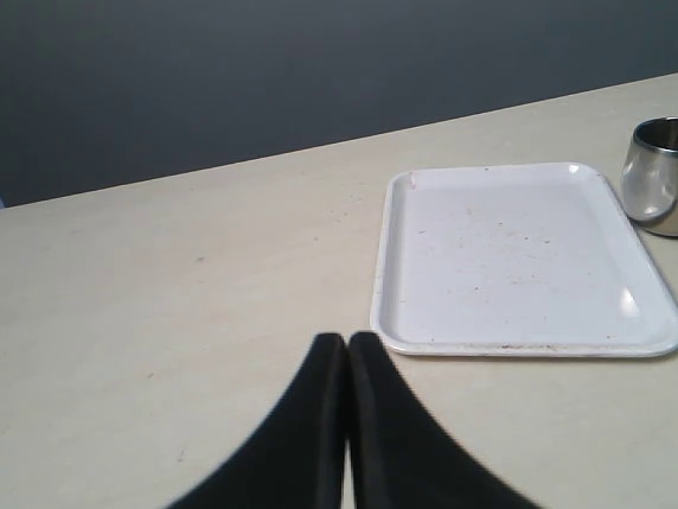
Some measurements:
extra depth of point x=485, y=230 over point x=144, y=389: 4 inches
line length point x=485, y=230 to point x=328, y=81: 18 inches
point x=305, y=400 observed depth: 4 inches
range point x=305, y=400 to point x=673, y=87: 32 inches
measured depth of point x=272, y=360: 16 inches
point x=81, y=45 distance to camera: 31 inches
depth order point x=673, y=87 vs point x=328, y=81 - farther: point x=328, y=81
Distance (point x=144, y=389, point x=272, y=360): 3 inches
